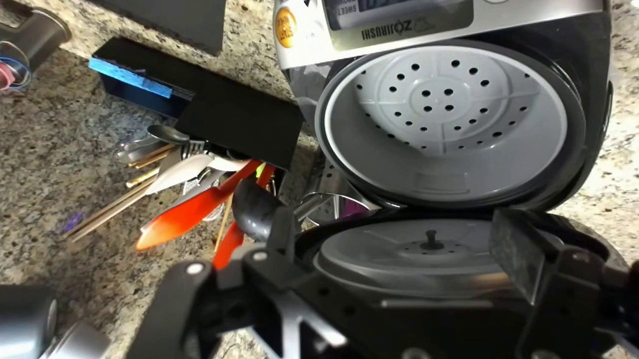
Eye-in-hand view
farther from viewpoint point <89, 87> vs point <28, 255> = point <89, 87>
Distance (point <354, 51>, point <527, 269>) (inches) = 6.1
range to point <190, 265> (inches) = 4.2
point <354, 51> depth from viewpoint (inches) = 8.8
distant one of point <8, 302>, point <527, 269> = point <8, 302>
point <461, 97> range from camera (inches) = 12.9
